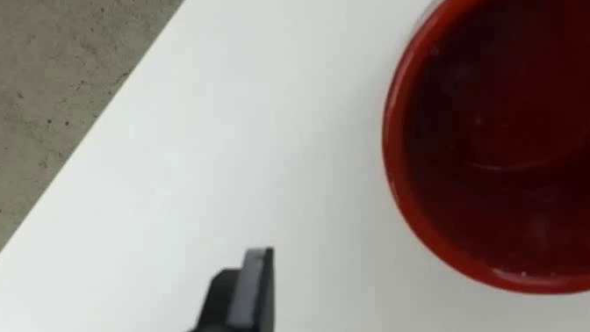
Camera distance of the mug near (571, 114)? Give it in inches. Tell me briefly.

The camera is separated from the mug near (571, 114) by 9.0 inches.

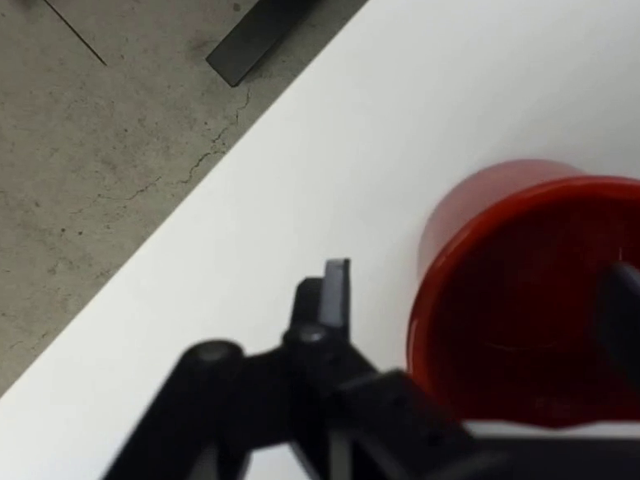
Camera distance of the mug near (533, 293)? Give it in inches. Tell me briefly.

The camera is separated from the mug near (533, 293) by 8.3 inches.

